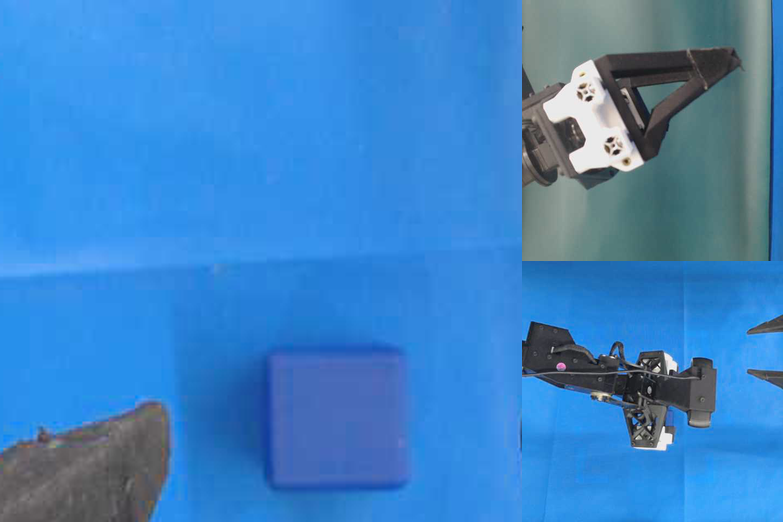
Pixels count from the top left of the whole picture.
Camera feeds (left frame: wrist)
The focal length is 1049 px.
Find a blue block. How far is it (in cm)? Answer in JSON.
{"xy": [338, 420], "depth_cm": 29.1}
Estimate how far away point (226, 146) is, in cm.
32.4
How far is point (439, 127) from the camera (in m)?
0.325
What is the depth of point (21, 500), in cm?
11.4
